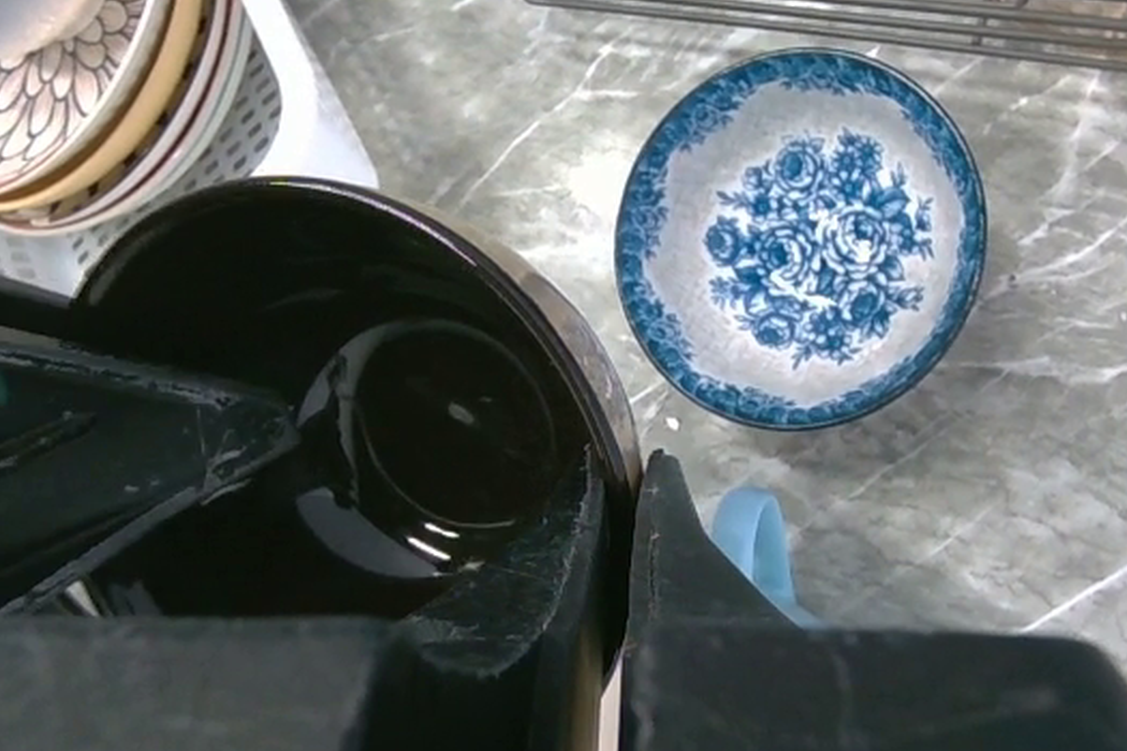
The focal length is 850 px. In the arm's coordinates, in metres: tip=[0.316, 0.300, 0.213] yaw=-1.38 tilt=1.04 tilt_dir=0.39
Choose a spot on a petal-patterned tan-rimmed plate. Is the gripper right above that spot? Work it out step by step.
Petal-patterned tan-rimmed plate: at (26, 112)
Going straight down, the gripper lands at: (806, 481)
Offset right in the picture ~ -0.364 m
Offset up in the picture ~ 0.176 m
Picture right, in the arm's axes = (cos(yaw), sin(yaw)) = (cos(-1.38), sin(-1.38)) = (0.190, -0.982)
Picture up, in the arm's axes = (-sin(yaw), cos(yaw)) = (0.982, 0.190)
Move = offset right * picture right + offset up * picture up = -0.364 * (0.190, -0.982) + 0.176 * (0.982, 0.190) = (0.104, 0.391) m
New position = tip + move = (0.316, 0.300) + (0.104, 0.391) = (0.420, 0.691) m
Distance to move = sqrt(0.104**2 + 0.391**2) = 0.405 m
Lined up (within 0.02 m)? 0.405 >= 0.02, so no
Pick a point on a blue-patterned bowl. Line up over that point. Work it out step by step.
Blue-patterned bowl: at (803, 224)
Going straight down, the gripper lands at: (806, 481)
Offset right in the picture ~ 0.007 m
Offset up in the picture ~ 0.092 m
Picture right, in the arm's axes = (cos(yaw), sin(yaw)) = (cos(-1.38), sin(-1.38)) = (0.190, -0.982)
Picture up, in the arm's axes = (-sin(yaw), cos(yaw)) = (0.982, 0.190)
Move = offset right * picture right + offset up * picture up = 0.007 * (0.190, -0.982) + 0.092 * (0.982, 0.190) = (0.092, 0.011) m
New position = tip + move = (0.316, 0.300) + (0.092, 0.011) = (0.408, 0.311) m
Distance to move = sqrt(0.092**2 + 0.011**2) = 0.093 m
Lined up to begin with (within 0.02 m)? 0.093 >= 0.02, so no
